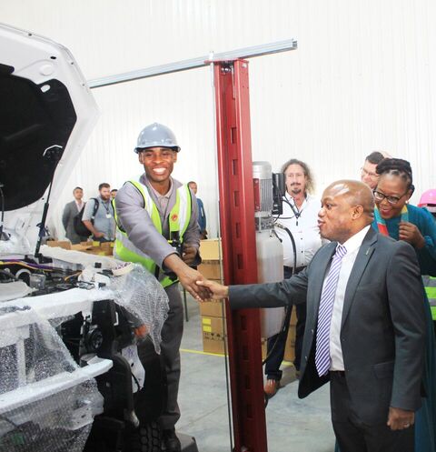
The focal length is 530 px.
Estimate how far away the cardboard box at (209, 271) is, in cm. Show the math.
Edges: (197, 270), (221, 270)
Real span ≈ 24.9 cm
Span in pixels = 221 − 197 = 24 px
Depth = focal length × real span ÷ span in pixels = 530 × 24.9 ÷ 24 = 549.9 cm
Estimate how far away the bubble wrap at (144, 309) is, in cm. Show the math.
Edges: (110, 279), (161, 339)
Real span ≈ 32.0 cm
Span in pixels = √((161 − 110)² + (339 − 279)²) = 79 px
Depth = focal length × real span ÷ span in pixels = 530 × 32.0 ÷ 79 = 214.7 cm
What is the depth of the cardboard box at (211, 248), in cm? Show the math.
Edges: (210, 238), (210, 261)
Real span ≈ 23.5 cm
Span in pixels = 261 − 238 = 23 px
Depth = focal length × real span ÷ span in pixels = 530 × 23.5 ÷ 23 = 541.5 cm
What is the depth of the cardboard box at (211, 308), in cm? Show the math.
Edges: (199, 309), (222, 309)
Real span ≈ 22.6 cm
Span in pixels = 222 − 199 = 23 px
Depth = focal length × real span ÷ span in pixels = 530 × 22.6 ÷ 23 = 520.8 cm
